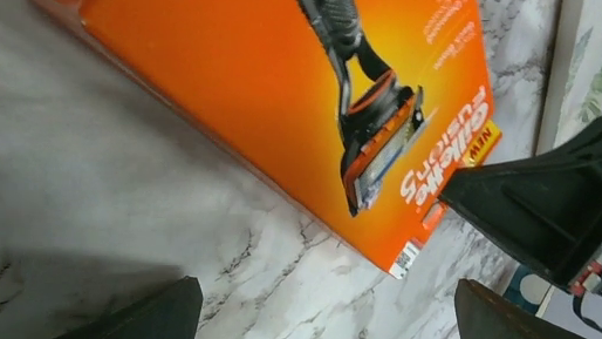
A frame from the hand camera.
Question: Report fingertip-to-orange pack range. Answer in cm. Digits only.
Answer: 6.9

